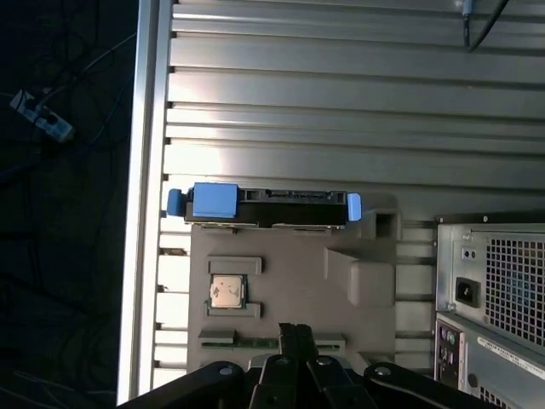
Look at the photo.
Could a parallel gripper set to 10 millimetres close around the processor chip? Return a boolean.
False
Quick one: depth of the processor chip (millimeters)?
343
